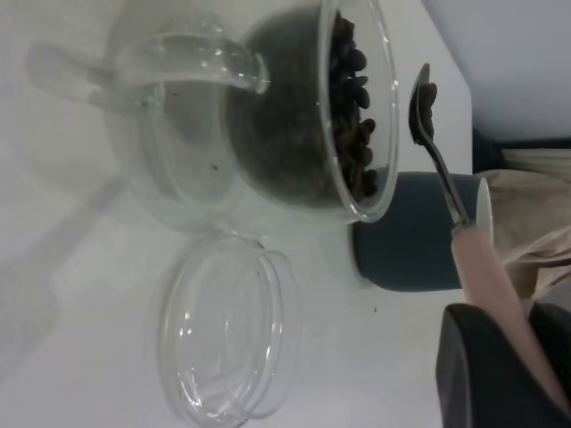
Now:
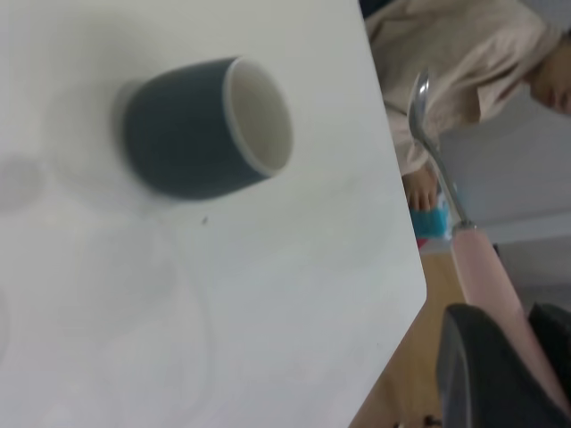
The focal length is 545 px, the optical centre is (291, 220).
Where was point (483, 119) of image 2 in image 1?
[535, 297]
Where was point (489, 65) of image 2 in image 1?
[557, 249]
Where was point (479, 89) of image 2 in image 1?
[540, 268]
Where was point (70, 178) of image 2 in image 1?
[322, 237]
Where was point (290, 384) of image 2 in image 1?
out of view
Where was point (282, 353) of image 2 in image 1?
out of view
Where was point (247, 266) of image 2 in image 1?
[389, 366]
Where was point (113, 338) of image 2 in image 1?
[317, 393]
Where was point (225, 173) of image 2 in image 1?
[447, 271]
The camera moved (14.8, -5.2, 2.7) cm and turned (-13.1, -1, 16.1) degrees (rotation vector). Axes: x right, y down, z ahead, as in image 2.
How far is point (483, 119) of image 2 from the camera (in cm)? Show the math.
Match in image 1: (535, 297)
Lens distortion: small
Corrected for the turn = (535, 297) rotated by (13.1, 1, -16.1) degrees = (543, 100)
Disparity in x = 543 − 483 = 60 px
Pixels from centre = 543 − 291 = 252 px
Depth = (focal length × move right − pixels from centre × move ahead) / disparity = (545 × 14.8 − 252 × 2.7) / 60 = (8066 − 680.4) / 60 = 7385.6 / 60 = 123.1 cm
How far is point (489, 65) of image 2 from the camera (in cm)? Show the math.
Match in image 1: (557, 249)
Lens distortion: small
Corrected for the turn = (557, 249) rotated by (13.1, 1, -16.1) degrees = (557, 45)
Disparity in x = 557 − 489 = 68 px
Pixels from centre = 557 − 291 = 266 px
Depth = (focal length × move right − pixels from centre × move ahead) / disparity = (545 × 14.8 − 266 × 2.7) / 68 = (8066 − 718.2) / 68 = 7347.8 / 68 = 108.1 cm
